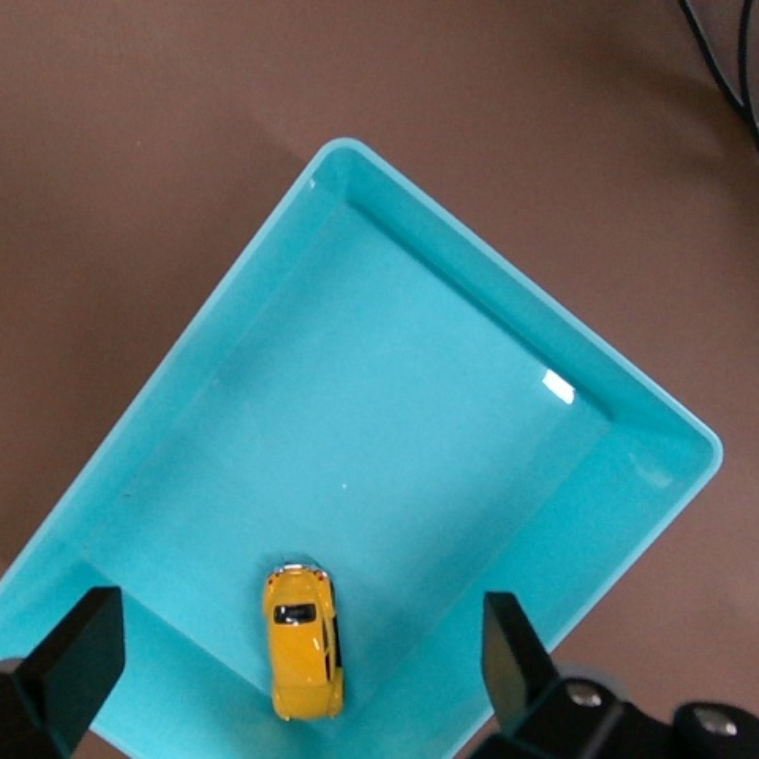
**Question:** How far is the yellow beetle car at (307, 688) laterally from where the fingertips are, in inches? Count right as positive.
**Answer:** -0.5

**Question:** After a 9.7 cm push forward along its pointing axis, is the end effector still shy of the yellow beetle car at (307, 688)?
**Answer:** yes

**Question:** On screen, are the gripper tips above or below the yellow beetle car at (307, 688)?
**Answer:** above

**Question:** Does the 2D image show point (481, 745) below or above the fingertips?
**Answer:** below

